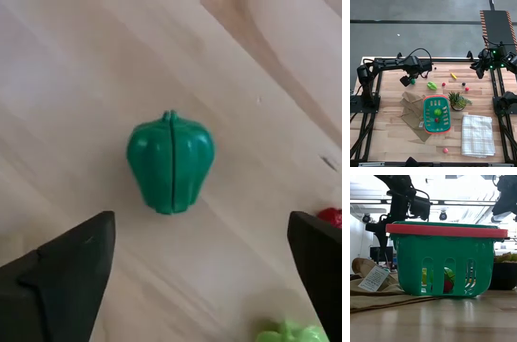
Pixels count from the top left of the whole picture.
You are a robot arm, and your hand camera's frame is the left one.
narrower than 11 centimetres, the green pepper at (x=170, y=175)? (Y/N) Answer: Y
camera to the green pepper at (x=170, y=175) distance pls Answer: approx. 16.3 centimetres
